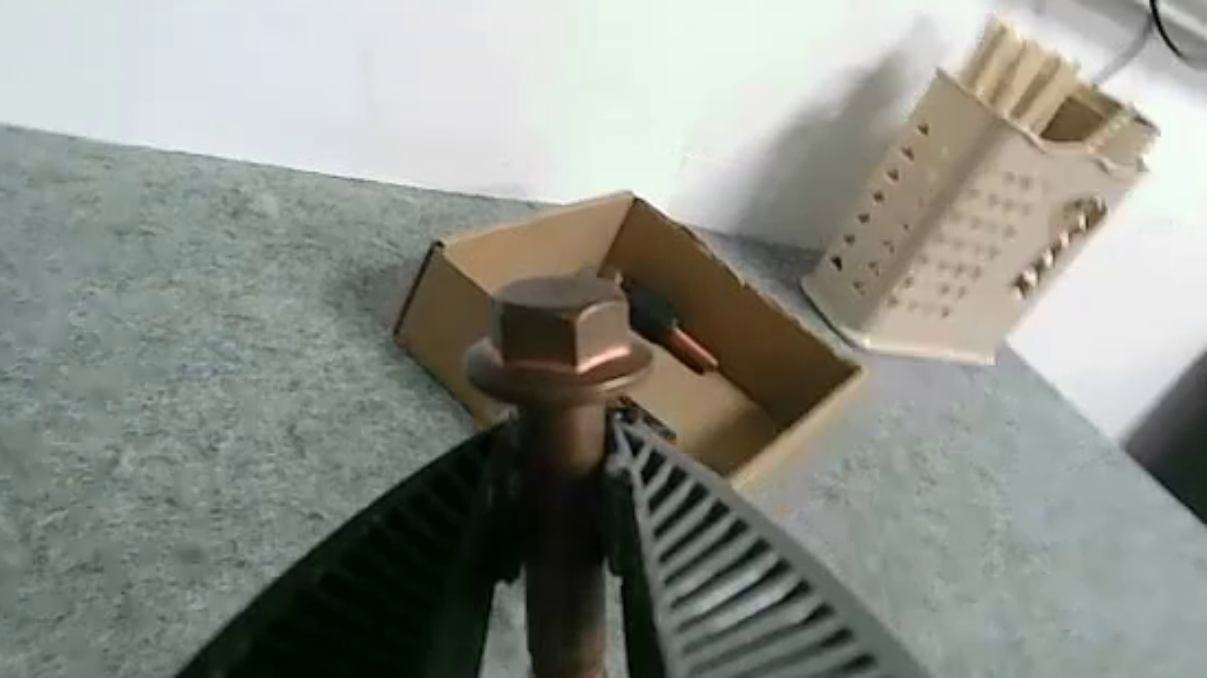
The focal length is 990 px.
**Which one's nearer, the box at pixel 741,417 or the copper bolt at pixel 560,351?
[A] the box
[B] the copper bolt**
[B] the copper bolt

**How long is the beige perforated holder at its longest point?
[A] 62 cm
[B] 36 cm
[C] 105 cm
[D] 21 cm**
[D] 21 cm

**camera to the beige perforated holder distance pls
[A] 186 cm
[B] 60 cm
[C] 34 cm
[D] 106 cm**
[B] 60 cm

